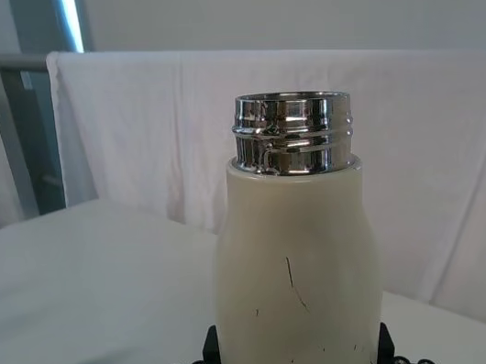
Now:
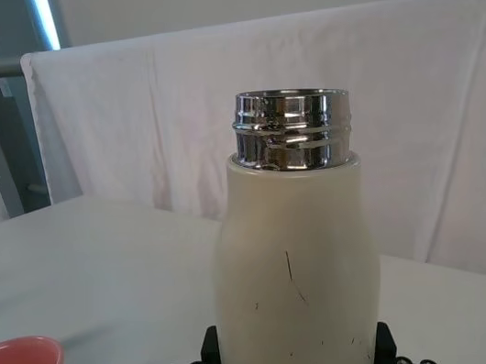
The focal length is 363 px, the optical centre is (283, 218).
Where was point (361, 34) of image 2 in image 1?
[389, 79]
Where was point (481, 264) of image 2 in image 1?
[485, 310]
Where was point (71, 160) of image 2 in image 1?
[88, 160]
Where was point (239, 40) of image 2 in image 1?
[268, 68]
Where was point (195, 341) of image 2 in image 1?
out of view
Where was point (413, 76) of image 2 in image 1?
[436, 126]
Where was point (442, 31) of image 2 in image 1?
[469, 88]
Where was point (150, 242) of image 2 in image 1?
[166, 258]
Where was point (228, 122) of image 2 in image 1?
hidden
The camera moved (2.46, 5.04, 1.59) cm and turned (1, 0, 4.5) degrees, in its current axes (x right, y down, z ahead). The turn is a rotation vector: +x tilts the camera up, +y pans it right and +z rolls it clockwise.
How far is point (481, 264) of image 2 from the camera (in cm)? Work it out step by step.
In image 1: (485, 310)
Lens distortion: small
With the camera's turn undone = (485, 310) rotated by (-1, 0, -4.5) degrees = (493, 301)
Parallax in y = 301 - 264 = 37 px
Pixels from centre = 301 - 218 = 83 px
Depth = (focal length * move down - pixels from centre * move ahead) / parallax = (363 * 5.04 - 83 * 1.59) / 37 = (1829.52 - 131.97) / 37 = 1697.55 / 37 = 45.9 cm
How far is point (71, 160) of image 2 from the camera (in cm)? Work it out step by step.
In image 1: (88, 160)
Lens distortion: small
With the camera's turn undone = (88, 160) rotated by (-1, 0, -4.5) degrees = (85, 182)
Parallax in y = 182 - 160 = 22 px
Pixels from centre = 182 - 218 = -36 px
Depth = (focal length * move down - pixels from centre * move ahead) / parallax = (363 * 5.04 - (-36) * 1.59) / 22 = (1829.52 - (-57.24)) / 22 = 1886.76 / 22 = 85.8 cm
